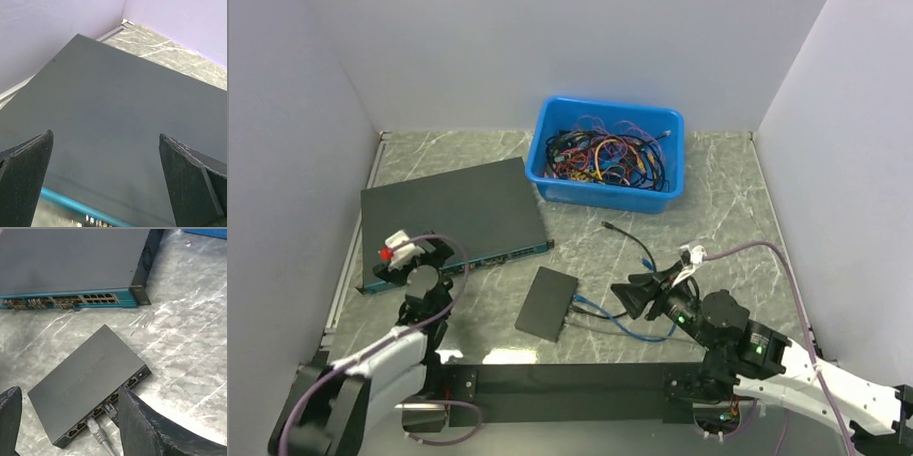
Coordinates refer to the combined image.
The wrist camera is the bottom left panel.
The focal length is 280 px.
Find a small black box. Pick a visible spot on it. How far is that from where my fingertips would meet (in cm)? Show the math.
Where the fingertips would meet: pixel (68, 395), depth: about 14.9 cm
Small black box: pixel (87, 369), depth: about 38.9 cm
Forward = object depth - fingertip depth = 38.9 - 14.9 = 24.0 cm
Right of the fingertips: about 1.8 cm
Down from the fingertips: about -0.5 cm
Distance = sqrt(forward^2 + right^2 + down^2) = sqrt(24.0^2 + 1.8^2 + (-0.5)^2) = 24.1 cm
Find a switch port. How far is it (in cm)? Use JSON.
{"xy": [82, 425], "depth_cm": 36.5}
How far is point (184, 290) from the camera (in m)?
0.40
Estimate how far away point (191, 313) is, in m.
0.38
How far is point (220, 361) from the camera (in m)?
0.33
